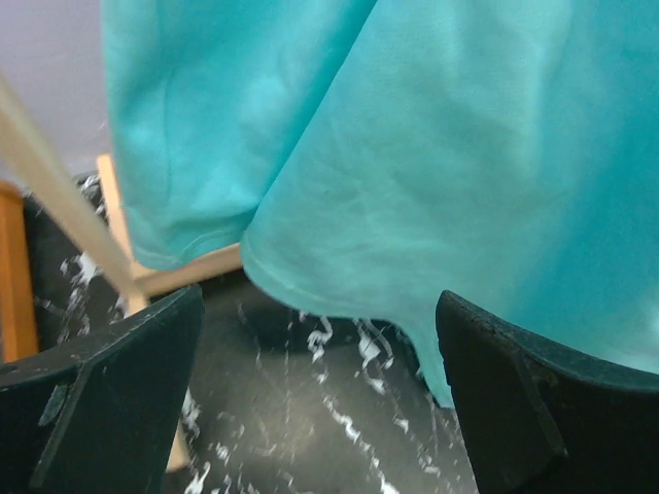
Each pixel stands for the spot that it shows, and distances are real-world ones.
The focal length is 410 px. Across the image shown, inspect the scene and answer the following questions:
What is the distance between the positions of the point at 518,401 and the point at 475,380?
0.079 ft

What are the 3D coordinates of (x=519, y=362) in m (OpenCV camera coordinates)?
(0.042, 0.024, 0.086)

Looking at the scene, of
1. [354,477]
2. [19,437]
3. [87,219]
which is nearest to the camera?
[19,437]

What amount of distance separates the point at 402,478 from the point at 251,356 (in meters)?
0.142

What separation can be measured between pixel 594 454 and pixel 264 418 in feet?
0.879

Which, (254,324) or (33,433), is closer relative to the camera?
(33,433)

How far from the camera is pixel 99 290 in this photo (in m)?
0.328

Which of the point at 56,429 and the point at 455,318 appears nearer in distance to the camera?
the point at 56,429

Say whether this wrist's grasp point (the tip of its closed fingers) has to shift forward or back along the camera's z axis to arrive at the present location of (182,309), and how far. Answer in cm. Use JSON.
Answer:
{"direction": "back", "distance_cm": 2.0}

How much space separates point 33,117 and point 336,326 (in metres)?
0.306

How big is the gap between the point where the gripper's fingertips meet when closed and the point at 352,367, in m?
0.192

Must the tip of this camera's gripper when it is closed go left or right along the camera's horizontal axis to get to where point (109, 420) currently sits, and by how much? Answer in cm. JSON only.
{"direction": "left", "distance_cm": 4.4}

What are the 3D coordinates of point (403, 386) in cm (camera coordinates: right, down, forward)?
(6.5, 10.9, 32.1)

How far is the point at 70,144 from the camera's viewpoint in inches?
14.35

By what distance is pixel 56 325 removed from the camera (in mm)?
311

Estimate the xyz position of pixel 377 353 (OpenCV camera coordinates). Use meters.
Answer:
(0.045, 0.085, 0.331)

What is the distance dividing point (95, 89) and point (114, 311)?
18.7 centimetres

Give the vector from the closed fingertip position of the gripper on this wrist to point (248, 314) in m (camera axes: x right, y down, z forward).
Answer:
(-0.059, 0.034, 0.185)

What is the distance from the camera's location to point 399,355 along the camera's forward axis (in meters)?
0.332

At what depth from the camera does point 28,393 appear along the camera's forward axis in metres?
0.062

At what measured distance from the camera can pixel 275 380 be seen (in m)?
0.312

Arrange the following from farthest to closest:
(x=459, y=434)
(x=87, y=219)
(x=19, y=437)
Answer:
(x=459, y=434), (x=87, y=219), (x=19, y=437)

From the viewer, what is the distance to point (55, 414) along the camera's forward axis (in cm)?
6.9

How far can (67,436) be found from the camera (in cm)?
7.2

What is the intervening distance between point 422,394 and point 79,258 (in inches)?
11.99

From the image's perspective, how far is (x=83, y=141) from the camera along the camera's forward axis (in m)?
0.368

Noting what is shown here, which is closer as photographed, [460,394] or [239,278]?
[460,394]
